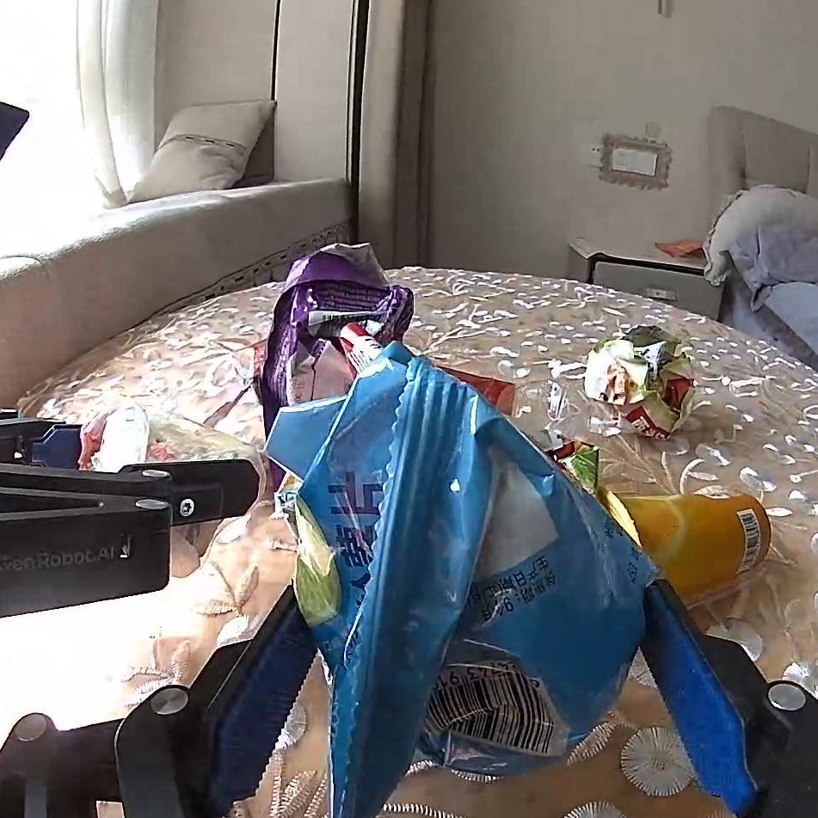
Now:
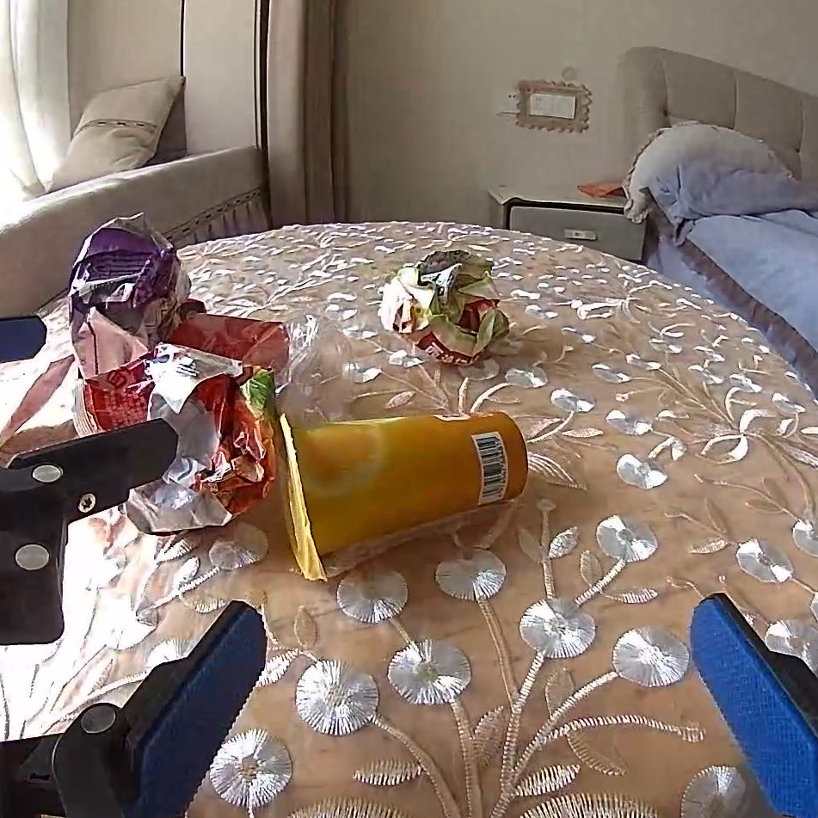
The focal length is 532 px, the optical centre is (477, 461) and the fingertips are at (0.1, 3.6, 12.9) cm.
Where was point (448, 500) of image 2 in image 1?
[720, 571]
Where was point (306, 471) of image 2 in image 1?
[642, 542]
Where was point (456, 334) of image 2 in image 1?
[664, 410]
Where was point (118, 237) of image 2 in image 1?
[338, 266]
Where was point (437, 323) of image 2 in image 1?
[650, 399]
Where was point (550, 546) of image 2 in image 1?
[783, 616]
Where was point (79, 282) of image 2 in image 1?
[304, 310]
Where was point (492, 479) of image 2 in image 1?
[749, 551]
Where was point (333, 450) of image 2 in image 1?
[652, 522]
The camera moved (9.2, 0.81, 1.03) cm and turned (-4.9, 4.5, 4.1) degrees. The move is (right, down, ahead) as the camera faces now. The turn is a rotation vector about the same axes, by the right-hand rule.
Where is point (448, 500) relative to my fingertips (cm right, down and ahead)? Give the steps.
Match in image 1: (720, 571)
Lens distortion: too large to triangulate
Depth ≈ 18.4 cm
Right of the camera = (x - centre x) * depth / focal length = (448 - 477) * 18.4 / 532 = -1.0 cm
Down from the camera = (y - centre y) * depth / focal length = (500 - 461) * 18.4 / 532 = 1.3 cm
Offset = (right, down, depth) - fingertips = (-1.0, 1.3, 18.4) - (0.1, 3.6, 12.9) = (-1.1, -2.3, 5.5) cm
Between the fingers? no
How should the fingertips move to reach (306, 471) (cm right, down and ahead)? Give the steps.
Match in image 1: (642, 542)
Lens distortion: small
With the camera's turn undone = (642, 542) rotated by (4.9, -4.5, -4.1) degrees = (600, 485)
Parallax in x = 600 - 306 = 294 px
Pixels from centre = 600 - 477 = 123 px
Depth = (focal length * move right - pixels from centre * move ahead) / parallax = (532 * 9.2 - 123 * 1.03) / 294 = (4894.4 - 126.69) / 294 = 4767.71 / 294 = 16.2 cm
Right of the camera ≈ -5.4 cm
Down from the camera ≈ 0.3 cm
Offset = (right, down, depth) - fingertips = (-5.4, 0.3, 16.2) - (0.1, 3.6, 12.9) = (-5.5, -3.3, 3.3) cm
Between the fingers? no
